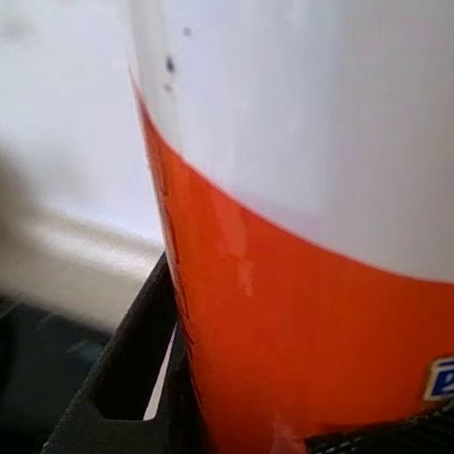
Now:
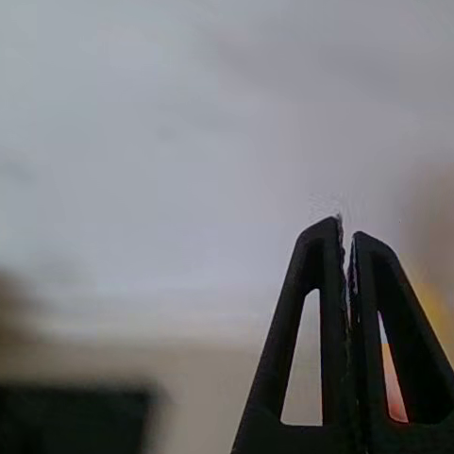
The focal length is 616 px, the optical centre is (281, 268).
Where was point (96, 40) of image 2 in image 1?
out of view
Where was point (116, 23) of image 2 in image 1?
out of view
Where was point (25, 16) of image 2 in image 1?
out of view
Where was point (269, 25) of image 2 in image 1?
out of view
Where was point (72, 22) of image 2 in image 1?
out of view
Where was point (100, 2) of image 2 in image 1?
out of view
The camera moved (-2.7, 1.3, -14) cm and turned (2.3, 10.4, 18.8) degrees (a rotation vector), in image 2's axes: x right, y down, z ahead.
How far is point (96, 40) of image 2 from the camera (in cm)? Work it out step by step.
Match in image 1: out of view, so can't triangulate
Estimated depth ≈ 42.2 cm
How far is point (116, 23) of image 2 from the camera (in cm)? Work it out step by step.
Match in image 1: out of view, so can't triangulate
Estimated depth ≈ 41.3 cm
